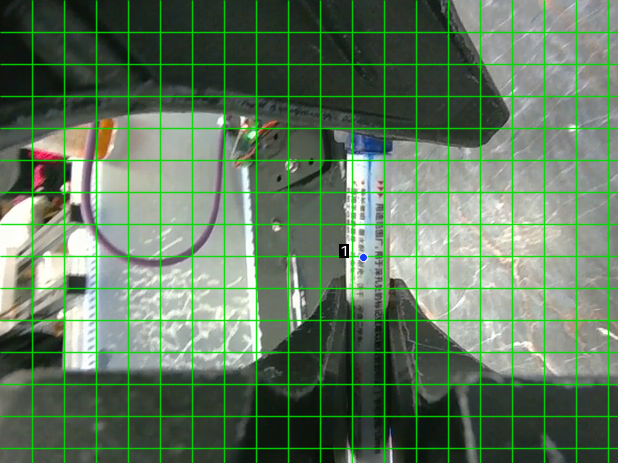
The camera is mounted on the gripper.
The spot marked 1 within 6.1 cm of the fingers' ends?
Yep

